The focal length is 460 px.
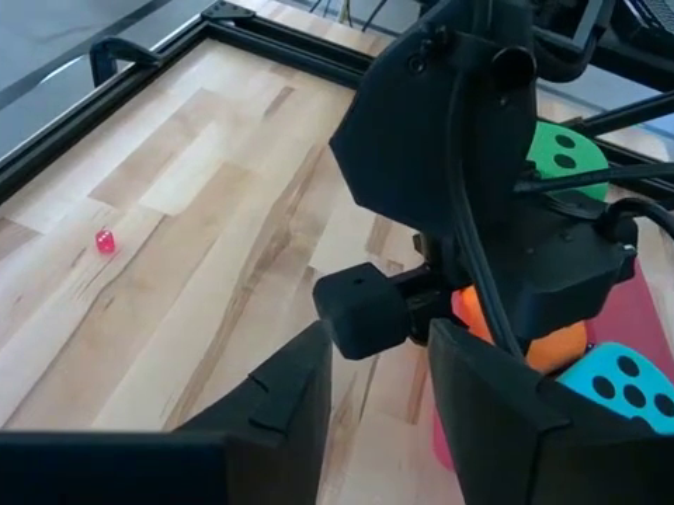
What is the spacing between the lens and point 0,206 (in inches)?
15.96

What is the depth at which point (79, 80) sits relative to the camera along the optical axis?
189.9cm

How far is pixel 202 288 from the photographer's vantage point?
39.4cm

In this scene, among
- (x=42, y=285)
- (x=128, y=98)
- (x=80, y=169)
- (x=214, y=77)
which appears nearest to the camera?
(x=42, y=285)

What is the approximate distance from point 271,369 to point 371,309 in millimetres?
152

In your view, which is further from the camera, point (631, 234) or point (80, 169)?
point (80, 169)

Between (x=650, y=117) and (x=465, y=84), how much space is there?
1.802 feet

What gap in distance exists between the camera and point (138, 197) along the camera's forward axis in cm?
44.3

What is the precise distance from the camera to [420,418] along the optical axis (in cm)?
35.8

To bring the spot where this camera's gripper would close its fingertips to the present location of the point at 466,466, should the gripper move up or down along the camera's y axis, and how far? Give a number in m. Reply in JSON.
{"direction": "down", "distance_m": 0.019}

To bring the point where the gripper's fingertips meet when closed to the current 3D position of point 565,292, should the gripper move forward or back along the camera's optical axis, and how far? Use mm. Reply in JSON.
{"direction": "forward", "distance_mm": 74}

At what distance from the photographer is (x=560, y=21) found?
0.612ft

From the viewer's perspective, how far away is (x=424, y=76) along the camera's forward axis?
5.65 inches

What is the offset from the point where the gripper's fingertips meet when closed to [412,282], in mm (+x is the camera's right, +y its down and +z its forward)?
(30, -4, 138)

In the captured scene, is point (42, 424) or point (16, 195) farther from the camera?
point (16, 195)

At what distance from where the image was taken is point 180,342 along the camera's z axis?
14.14 inches

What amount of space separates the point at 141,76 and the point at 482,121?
20.16 inches

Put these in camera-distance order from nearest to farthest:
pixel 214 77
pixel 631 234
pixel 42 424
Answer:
pixel 631 234, pixel 42 424, pixel 214 77

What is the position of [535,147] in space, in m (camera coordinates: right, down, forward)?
(0.149, -0.079, 0.339)

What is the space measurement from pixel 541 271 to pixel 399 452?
210 mm

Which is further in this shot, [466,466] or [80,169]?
[80,169]

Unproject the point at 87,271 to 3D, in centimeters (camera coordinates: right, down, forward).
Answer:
(-21.0, 1.6, 38.3)

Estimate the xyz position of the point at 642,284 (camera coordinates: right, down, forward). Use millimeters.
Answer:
(300, 31, 440)

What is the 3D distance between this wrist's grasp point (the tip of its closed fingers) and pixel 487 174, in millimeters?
76

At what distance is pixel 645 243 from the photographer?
0.559 meters

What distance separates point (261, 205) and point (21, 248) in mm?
212

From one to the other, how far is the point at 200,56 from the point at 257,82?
0.089m
